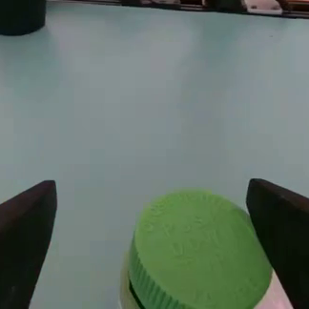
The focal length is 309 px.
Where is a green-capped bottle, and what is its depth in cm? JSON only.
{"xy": [198, 250], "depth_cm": 9.4}
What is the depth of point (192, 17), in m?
0.460
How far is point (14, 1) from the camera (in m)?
0.393
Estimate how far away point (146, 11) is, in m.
0.477
